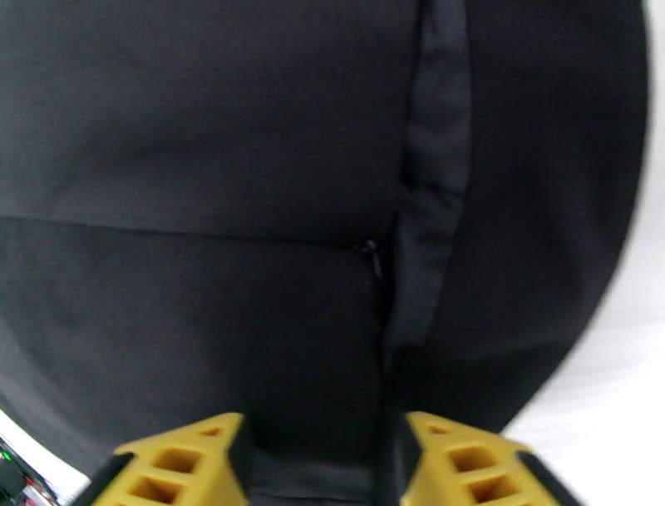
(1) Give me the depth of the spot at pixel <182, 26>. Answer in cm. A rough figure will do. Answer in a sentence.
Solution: The estimated depth of the spot at pixel <182, 26> from the camera is 8 cm.
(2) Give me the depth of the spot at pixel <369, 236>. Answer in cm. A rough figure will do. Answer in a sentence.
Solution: The z-distance from the camera to the spot at pixel <369, 236> is 8 cm.
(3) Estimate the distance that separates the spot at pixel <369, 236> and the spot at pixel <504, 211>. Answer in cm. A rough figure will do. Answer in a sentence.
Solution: The Euclidean distance from the spot at pixel <369, 236> to the spot at pixel <504, 211> measures 4 cm.
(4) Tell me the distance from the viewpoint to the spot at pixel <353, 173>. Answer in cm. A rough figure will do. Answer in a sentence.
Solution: The estimated depth of the spot at pixel <353, 173> from the camera is 8 cm.
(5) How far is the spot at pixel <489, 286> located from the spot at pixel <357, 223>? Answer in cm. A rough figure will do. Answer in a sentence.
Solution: A string stretched from the spot at pixel <489, 286> to the spot at pixel <357, 223> would measure 4 cm.
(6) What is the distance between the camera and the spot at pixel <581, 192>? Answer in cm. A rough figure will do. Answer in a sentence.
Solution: From where the picture was taken, the spot at pixel <581, 192> is about 7 cm away.
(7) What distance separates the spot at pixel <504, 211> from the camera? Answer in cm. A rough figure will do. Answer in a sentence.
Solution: The spot at pixel <504, 211> appears at a camera distance of 8 cm.
